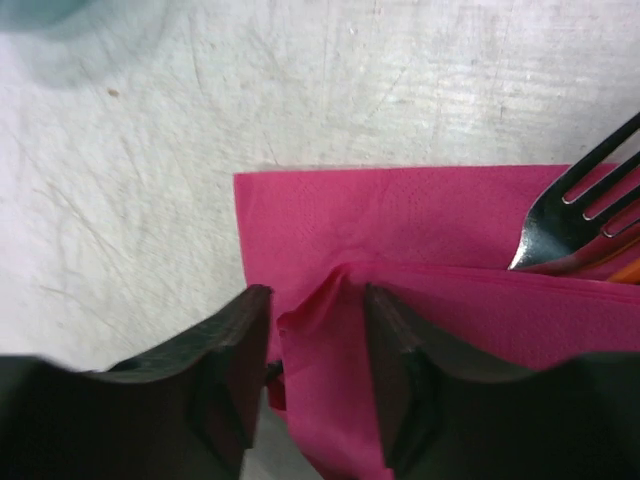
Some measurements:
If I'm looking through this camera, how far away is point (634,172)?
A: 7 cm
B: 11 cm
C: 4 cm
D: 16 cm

B

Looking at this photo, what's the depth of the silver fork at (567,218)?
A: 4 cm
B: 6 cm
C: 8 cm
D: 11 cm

D

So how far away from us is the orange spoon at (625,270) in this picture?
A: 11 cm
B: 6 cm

A

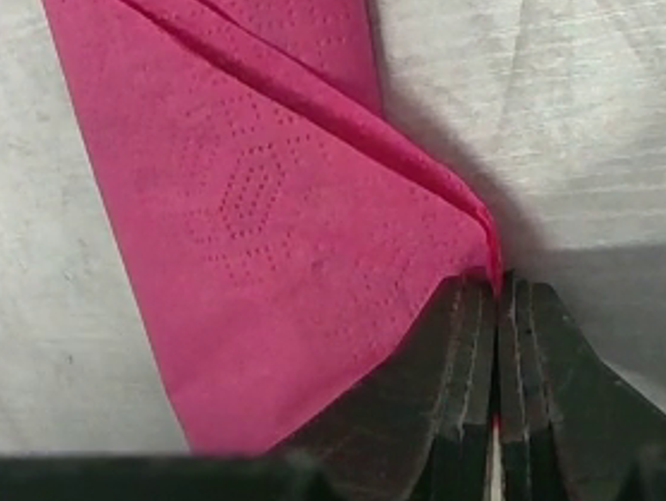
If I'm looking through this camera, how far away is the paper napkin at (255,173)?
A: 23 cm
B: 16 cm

B

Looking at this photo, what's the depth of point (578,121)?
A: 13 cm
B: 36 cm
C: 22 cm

A

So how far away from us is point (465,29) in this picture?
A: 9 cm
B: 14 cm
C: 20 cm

B

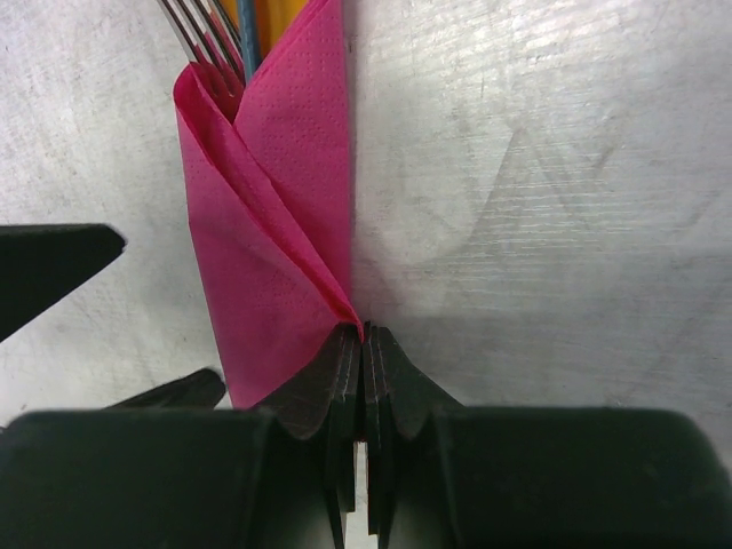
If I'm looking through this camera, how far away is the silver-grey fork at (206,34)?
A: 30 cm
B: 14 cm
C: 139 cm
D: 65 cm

B

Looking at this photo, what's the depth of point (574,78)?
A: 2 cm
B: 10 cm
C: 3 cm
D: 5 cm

B

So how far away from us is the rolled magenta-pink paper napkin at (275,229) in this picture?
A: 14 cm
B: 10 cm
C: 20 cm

A

